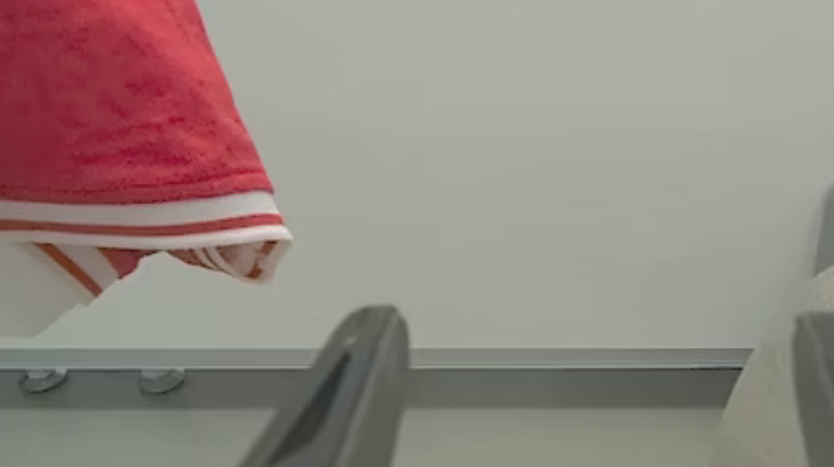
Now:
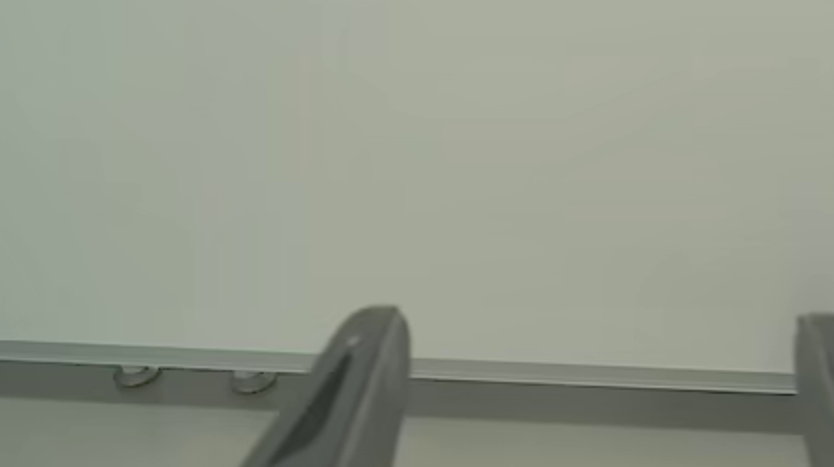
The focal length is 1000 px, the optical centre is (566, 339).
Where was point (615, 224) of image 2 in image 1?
[507, 211]
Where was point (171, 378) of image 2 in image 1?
[77, 382]
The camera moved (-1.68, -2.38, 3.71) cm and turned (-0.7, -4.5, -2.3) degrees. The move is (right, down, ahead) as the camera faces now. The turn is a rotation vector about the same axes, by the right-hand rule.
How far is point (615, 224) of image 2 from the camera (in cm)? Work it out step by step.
In image 1: (507, 211)
Lens distortion: small
Without the rotation = (507, 211) rotated by (0.7, 4.5, 2.3) degrees = (591, 198)
Shift in y = 198 - 224 = -26 px
Pixels from centre = 198 - 339 = -141 px
Depth = (focal length * move down - pixels from centre * move ahead) / shift = (1000 * (-2.38) - (-141) * 3.71) / (-26) = (-2380 - (-523.11)) / (-26) = -1856.89 / (-26) = 71.4 cm
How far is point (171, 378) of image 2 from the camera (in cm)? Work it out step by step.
In image 1: (77, 382)
Lens distortion: small
Without the rotation = (77, 382) rotated by (0.7, 4.5, 2.3) degrees = (170, 351)
Shift in y = 351 - 378 = -27 px
Pixels from centre = 351 - 339 = 12 px
Depth = (focal length * move down - pixels from centre * move ahead) / shift = (1000 * (-2.38) - 12 * 3.71) / (-27) = (-2380 - 44.52) / (-27) = -2424.52 / (-27) = 89.8 cm
